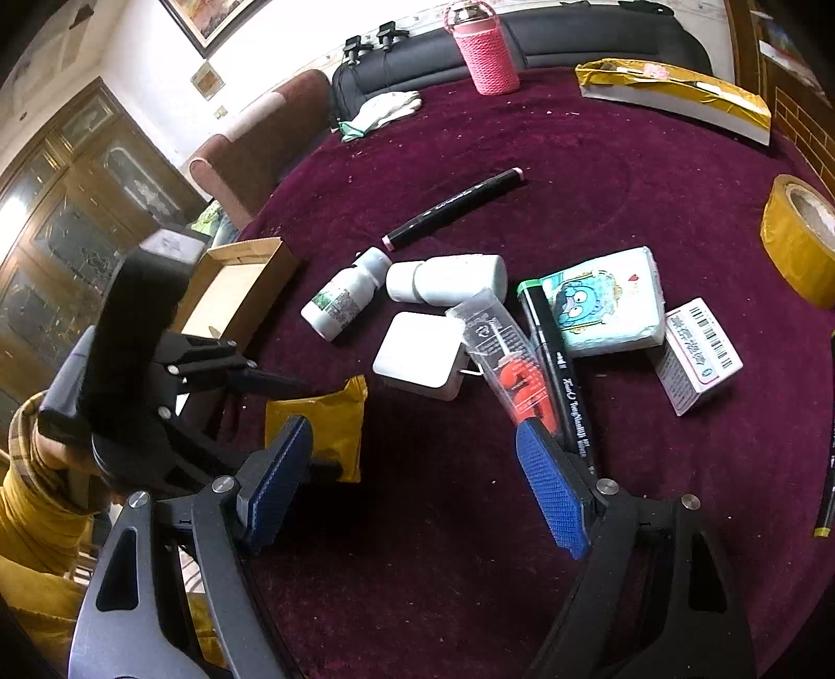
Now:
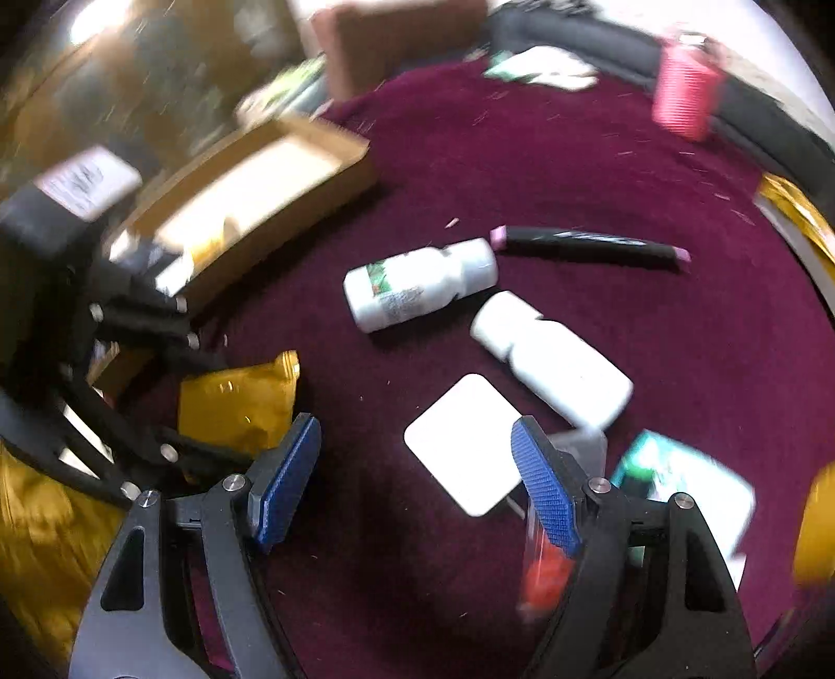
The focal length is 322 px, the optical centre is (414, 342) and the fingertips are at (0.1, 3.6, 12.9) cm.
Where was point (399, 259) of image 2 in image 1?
[327, 285]
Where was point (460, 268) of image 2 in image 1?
[365, 267]
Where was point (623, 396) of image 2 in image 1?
[495, 264]
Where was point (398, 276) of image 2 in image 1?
[330, 292]
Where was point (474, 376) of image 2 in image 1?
[400, 314]
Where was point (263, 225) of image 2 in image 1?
[236, 317]
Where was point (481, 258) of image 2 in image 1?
[376, 254]
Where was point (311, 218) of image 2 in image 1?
[268, 304]
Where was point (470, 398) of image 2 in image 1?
[406, 326]
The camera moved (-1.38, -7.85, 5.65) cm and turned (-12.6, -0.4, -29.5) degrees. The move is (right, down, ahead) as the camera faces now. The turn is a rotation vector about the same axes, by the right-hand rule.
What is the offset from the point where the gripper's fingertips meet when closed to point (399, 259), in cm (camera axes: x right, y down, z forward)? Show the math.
Match in image 1: (327, 285)
Lens distortion: small
With the camera's turn undone = (327, 285) rotated by (12.6, 0.4, 29.5) degrees = (384, 172)
Disparity in y = 172 − 259 = -87 px
Pixels from centre = 172 − 342 = -170 px
Depth = (focal length × move down − pixels from centre × move ahead) ÷ disparity = (322 × (-7.85) − (-170) × 5.65) ÷ (-87) = (-2527.7 − (-960.5)) ÷ (-87) = -1567.2 ÷ (-87) = 18.0 cm
Right of the camera = (x − centre x) × depth ÷ focal length = (399 − 414) × 18.0 ÷ 322 = -0.8 cm
Down from the camera = (y − centre y) × depth ÷ focal length = (259 − 342) × 18.0 ÷ 322 = -4.6 cm
From the fingertips = (right, down, depth) − fingertips = (-0.8, -4.6, 18.0) − (0.1, 3.6, 12.9) = (-0.9, -8.2, 5.1) cm
If I closed now, would that point be between the fingertips? no
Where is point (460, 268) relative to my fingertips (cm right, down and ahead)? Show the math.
Match in image 1: (365, 267)
Lens distortion: small
With the camera's turn undone = (365, 267) rotated by (12.6, 0.4, 29.5) degrees = (429, 174)
Disparity in y = 174 − 268 = -94 px
Pixels from centre = 174 − 342 = -168 px
Depth = (focal length × move down − pixels from centre × move ahead) ÷ disparity = (322 × (-7.85) − (-168) × 5.65) ÷ (-94) = (-2527.7 − (-949.2)) ÷ (-94) = -1578.5 ÷ (-94) = 16.8 cm
Right of the camera = (x − centre x) × depth ÷ focal length = (460 − 414) × 16.8 ÷ 322 = 2.4 cm
Down from the camera = (y − centre y) × depth ÷ focal length = (268 − 342) × 16.8 ÷ 322 = -3.9 cm
From the fingertips = (right, down, depth) − fingertips = (2.4, -3.9, 16.8) − (0.1, 3.6, 12.9) = (2.3, -7.5, 3.9) cm
If I closed now, would that point be between the fingertips? no
